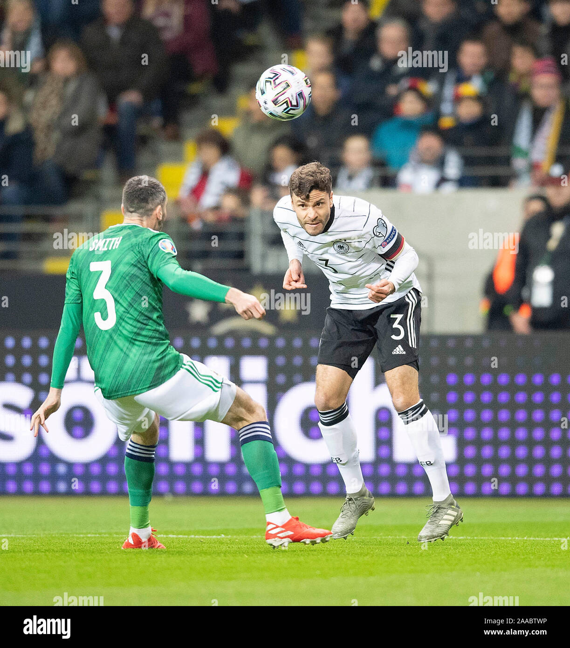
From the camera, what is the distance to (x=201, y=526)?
7594 mm

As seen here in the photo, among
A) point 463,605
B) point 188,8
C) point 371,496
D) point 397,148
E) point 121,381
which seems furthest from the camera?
point 188,8

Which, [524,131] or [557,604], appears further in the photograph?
[524,131]

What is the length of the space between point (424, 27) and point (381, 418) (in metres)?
5.60

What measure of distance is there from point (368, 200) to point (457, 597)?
21.0ft

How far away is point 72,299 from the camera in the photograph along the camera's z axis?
18.3 ft

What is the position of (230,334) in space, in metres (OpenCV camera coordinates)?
(-0.49, 0.09, 9.44)

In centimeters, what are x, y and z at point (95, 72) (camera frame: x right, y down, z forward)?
(-242, -321, 1330)

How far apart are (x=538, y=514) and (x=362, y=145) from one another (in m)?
4.35

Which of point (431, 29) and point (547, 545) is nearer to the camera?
point (547, 545)

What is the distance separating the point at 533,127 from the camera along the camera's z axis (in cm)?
1155

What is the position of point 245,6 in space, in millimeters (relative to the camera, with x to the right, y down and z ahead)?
(-542, -4392, 14453)

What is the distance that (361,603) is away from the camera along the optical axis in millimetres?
4367

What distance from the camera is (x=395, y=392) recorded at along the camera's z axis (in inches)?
241

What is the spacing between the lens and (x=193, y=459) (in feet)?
30.7

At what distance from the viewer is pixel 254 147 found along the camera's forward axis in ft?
39.7

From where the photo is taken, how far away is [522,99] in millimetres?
11750

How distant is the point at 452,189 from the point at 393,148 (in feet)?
3.34

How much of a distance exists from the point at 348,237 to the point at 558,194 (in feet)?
14.3

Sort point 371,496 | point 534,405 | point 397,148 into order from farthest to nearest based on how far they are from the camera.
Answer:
point 397,148, point 534,405, point 371,496

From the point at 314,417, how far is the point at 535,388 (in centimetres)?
197

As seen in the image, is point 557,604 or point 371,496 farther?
point 371,496

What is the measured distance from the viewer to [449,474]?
9.23 meters
